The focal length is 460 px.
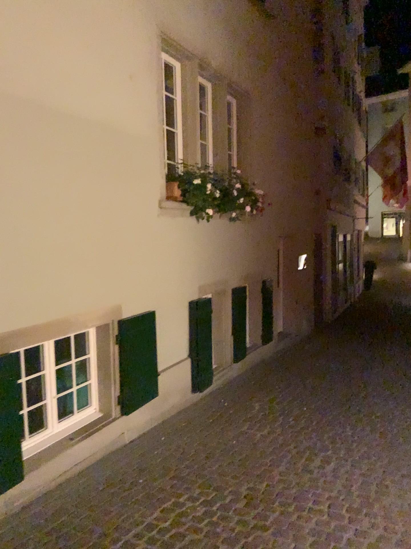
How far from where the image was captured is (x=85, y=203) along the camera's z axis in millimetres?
3555

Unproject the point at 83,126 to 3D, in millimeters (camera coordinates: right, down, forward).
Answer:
(-929, -1087, 3502)

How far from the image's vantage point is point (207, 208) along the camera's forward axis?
15.6 feet

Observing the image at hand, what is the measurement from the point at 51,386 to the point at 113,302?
33.3 inches

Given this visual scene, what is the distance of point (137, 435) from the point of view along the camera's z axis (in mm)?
4105

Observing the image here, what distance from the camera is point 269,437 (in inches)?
161

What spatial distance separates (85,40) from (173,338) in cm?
292

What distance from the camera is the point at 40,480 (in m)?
3.12

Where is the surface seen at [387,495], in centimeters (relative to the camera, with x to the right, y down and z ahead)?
(127, 157, 316)

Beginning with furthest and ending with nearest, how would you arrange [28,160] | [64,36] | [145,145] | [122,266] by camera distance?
1. [145,145]
2. [122,266]
3. [64,36]
4. [28,160]

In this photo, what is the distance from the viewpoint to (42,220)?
3148 millimetres

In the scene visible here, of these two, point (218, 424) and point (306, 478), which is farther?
point (218, 424)

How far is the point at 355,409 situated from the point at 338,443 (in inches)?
33.4

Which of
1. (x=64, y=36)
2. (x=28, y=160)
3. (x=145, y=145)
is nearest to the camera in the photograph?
(x=28, y=160)

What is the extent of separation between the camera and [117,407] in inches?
157

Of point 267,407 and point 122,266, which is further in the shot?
point 267,407

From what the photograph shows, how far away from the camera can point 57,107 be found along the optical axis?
3.25 meters

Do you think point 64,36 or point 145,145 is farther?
point 145,145

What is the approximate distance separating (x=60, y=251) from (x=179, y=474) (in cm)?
187

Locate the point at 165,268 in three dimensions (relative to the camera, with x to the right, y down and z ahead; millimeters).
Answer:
(-407, -4, 4672)

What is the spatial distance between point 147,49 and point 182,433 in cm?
358

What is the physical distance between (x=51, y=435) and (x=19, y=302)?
44.2 inches

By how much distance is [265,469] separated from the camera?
348 cm
